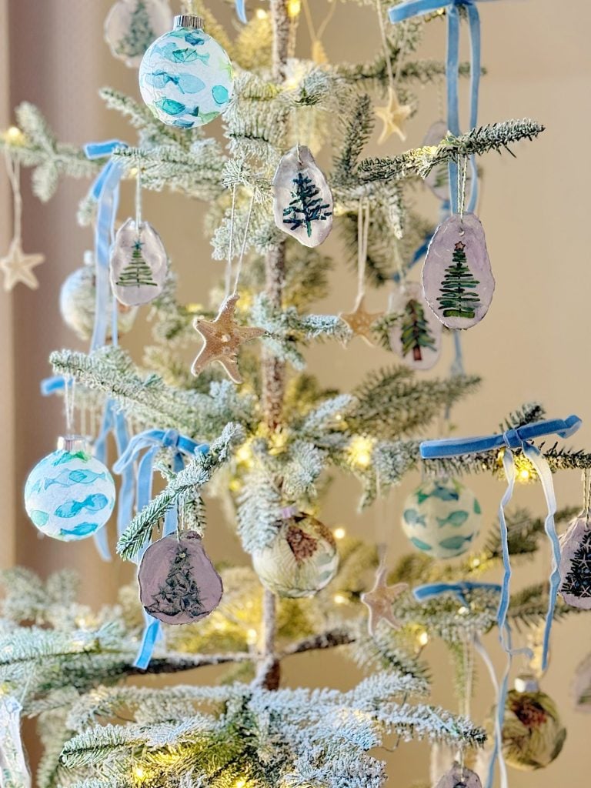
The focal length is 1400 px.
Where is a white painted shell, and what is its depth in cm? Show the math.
Pixel: (459, 272)
Endpoints: (457, 215), (459, 328)
Apparent size = sqrt((459 - 457)^2 + (328 - 215)^2) = 113 px
Real size: about 8.7 cm
Depth = focal length * real size / apparent size = 1400 * 8.7 / 113 = 107.8 cm
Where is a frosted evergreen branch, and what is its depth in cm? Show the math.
Pixel: (157, 395)
Endpoints: (50, 358), (253, 423)
Apparent size = sqrt((253 - 50)^2 + (423 - 358)^2) = 213 px
Real size: about 18.8 cm
Depth = focal length * real size / apparent size = 1400 * 18.8 / 213 = 123.6 cm
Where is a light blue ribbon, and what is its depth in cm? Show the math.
Pixel: (510, 472)
Endpoints: (507, 429), (543, 668)
Apparent size = sqrt((543 - 507)^2 + (668 - 429)^2) = 242 px
Real size: about 20.1 cm
Depth = focal length * real size / apparent size = 1400 * 20.1 / 242 = 116.3 cm
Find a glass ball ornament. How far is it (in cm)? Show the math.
Pixel: (186, 75)
Endpoints: (185, 14), (187, 128)
Apparent size = sqrt((187 - 185)^2 + (128 - 14)^2) = 114 px
Real size: about 8.8 cm
Depth = focal length * real size / apparent size = 1400 * 8.8 / 114 = 108.1 cm
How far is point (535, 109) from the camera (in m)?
1.649
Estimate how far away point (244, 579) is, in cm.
151.9
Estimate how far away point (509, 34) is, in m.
1.650
